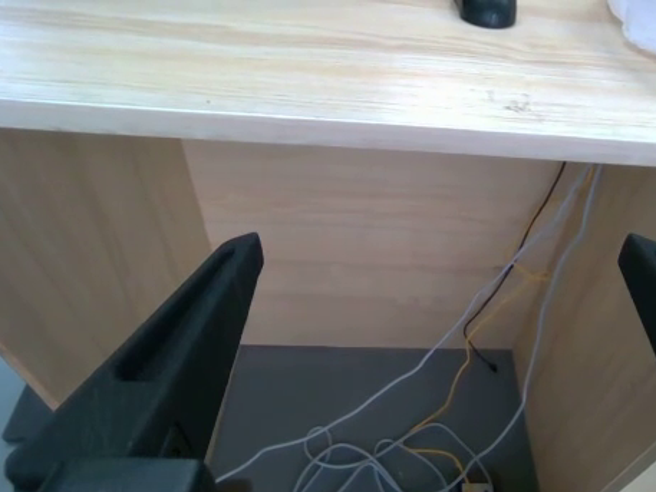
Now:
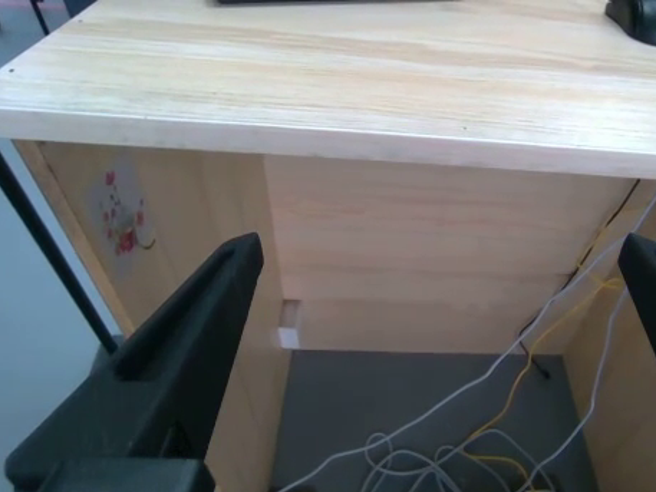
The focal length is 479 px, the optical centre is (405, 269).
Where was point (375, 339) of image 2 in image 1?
[321, 333]
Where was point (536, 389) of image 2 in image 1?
[481, 383]
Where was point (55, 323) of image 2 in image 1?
hidden
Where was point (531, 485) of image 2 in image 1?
[466, 478]
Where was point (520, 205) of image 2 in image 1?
[444, 197]
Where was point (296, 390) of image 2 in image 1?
[239, 383]
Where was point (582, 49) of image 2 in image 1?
[398, 30]
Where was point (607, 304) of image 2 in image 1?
[541, 297]
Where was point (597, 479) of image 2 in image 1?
[537, 473]
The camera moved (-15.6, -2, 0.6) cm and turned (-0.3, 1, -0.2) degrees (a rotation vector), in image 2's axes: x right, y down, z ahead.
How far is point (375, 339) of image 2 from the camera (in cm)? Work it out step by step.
Match in image 1: (321, 333)
Lens distortion: small
With the camera's turn undone = (321, 333) rotated by (0.3, -1, 0.2) degrees = (312, 330)
Shift in x = 312 - 375 = -63 px
Pixels from centre = 312 - 405 = -93 px
Depth = (focal length * move right - pixels from centre * move ahead) / shift = (479 * (-15.6) - (-93) * 0.6) / (-63) = (-7472.4 - (-55.8)) / (-63) = -7416.6 / (-63) = 117.7 cm
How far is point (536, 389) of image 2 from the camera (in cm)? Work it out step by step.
Match in image 1: (481, 383)
Lens distortion: small
With the camera's turn undone = (481, 383) rotated by (0.3, -1, 0.2) degrees = (472, 380)
Shift in x = 472 - 536 = -64 px
Pixels from centre = 472 - 405 = 67 px
Depth = (focal length * move right - pixels from centre * move ahead) / shift = (479 * (-15.6) - 67 * 0.6) / (-64) = (-7472.4 - 40.2) / (-64) = -7512.6 / (-64) = 117.4 cm
